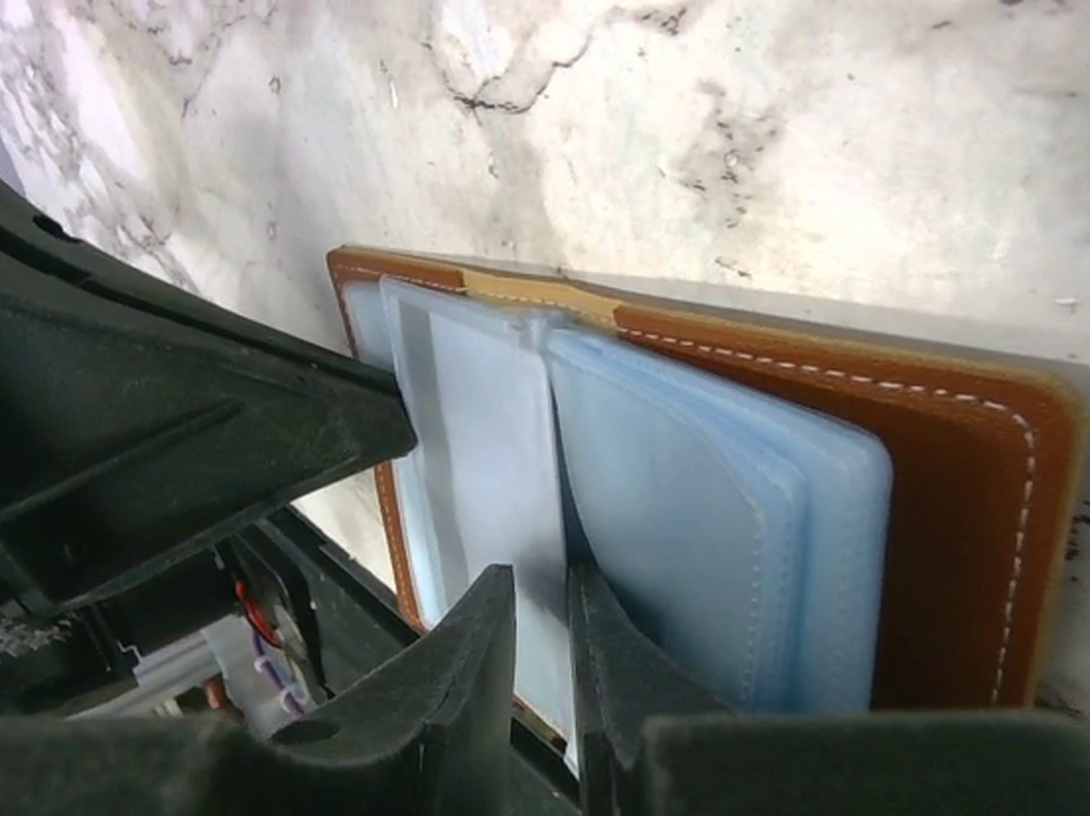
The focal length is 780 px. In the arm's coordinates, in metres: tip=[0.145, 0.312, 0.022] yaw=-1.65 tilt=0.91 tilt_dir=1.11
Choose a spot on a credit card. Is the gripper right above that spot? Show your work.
Credit card: pixel (479, 434)
Going straight down, the gripper lands at: (541, 579)
Error right in the image ≈ -0.016 m
Error up in the image ≈ 0.026 m
Image right, in the arm's axes = (cos(yaw), sin(yaw)) = (cos(-1.65), sin(-1.65)) = (-0.079, -0.997)
Image up, in the arm's axes = (-sin(yaw), cos(yaw)) = (0.997, -0.079)
Move = error right × image right + error up × image up = -0.016 × (-0.079, -0.997) + 0.026 × (0.997, -0.079) = (0.027, 0.014) m
Goal = tip + move = (0.145, 0.312) + (0.027, 0.014) = (0.172, 0.326) m
Length of the move = √(0.027² + 0.014²) = 0.030 m
Lined up (within 0.02 m)? 0.030 ≥ 0.02, so no
